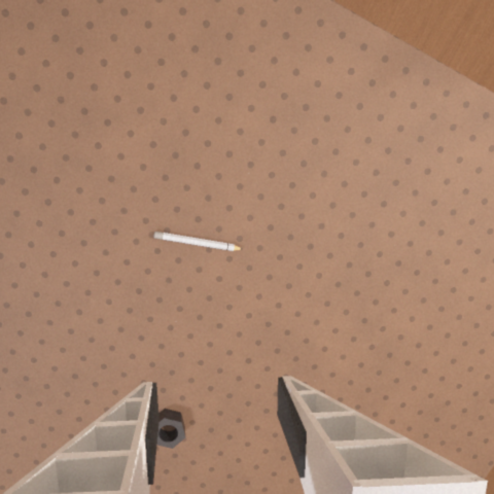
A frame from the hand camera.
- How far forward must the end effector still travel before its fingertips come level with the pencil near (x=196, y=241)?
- 0.295 m.
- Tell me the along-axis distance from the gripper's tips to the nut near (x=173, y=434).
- 0.286 m.
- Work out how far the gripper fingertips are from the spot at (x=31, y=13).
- 0.418 m.
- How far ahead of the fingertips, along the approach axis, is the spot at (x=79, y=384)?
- 0.295 m.
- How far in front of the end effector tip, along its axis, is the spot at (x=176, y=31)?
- 0.307 m.
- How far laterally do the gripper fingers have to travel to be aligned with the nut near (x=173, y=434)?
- 0.027 m to the left.
